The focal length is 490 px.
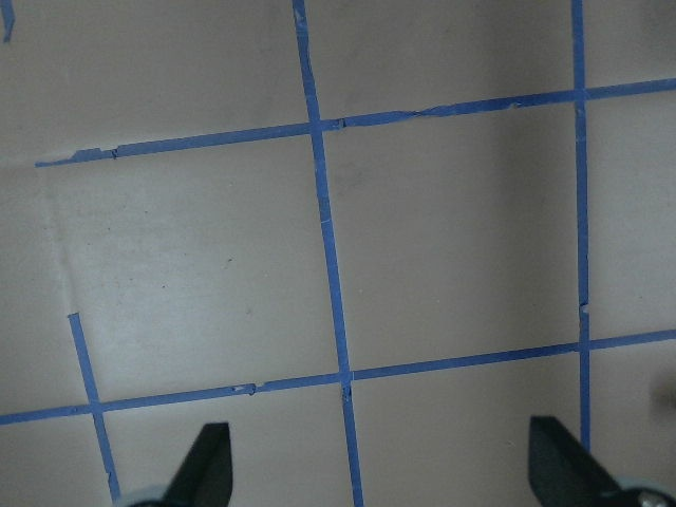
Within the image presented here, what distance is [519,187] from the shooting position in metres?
0.45

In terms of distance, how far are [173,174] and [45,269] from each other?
15.1 cm

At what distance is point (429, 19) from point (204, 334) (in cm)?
35.0

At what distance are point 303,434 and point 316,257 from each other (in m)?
0.18

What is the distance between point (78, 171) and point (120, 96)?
0.08 metres

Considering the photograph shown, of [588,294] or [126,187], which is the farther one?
[588,294]

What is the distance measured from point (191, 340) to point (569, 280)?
368mm

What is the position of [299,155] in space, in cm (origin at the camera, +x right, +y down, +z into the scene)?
(-3.7, -8.8, 44.1)

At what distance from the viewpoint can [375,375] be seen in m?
0.49

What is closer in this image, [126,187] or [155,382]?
[126,187]

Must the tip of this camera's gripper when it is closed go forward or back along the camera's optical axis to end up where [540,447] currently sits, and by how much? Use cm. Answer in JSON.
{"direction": "back", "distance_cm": 2.4}

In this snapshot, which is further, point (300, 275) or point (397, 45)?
point (300, 275)

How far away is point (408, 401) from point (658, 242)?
28.6cm

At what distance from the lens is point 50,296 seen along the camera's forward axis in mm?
459

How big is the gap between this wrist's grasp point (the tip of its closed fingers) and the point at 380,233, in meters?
0.31

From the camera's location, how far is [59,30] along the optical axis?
1.354 feet

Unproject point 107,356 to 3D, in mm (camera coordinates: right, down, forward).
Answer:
(-224, 99, 473)

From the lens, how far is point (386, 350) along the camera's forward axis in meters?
0.48

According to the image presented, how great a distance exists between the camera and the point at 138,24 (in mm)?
414

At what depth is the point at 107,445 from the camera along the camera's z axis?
1.614 feet

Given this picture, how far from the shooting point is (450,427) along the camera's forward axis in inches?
19.74

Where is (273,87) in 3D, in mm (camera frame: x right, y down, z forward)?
(-58, -145, 428)

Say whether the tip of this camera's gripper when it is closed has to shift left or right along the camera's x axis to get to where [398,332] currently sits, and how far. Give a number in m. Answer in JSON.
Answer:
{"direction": "right", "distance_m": 0.045}

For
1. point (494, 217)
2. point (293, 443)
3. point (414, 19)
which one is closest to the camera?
point (414, 19)

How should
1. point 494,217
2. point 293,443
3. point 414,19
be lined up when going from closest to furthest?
1. point 414,19
2. point 494,217
3. point 293,443

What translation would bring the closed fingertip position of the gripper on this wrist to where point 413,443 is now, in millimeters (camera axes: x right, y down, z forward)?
(63, 137, 343)

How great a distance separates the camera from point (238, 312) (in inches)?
18.44
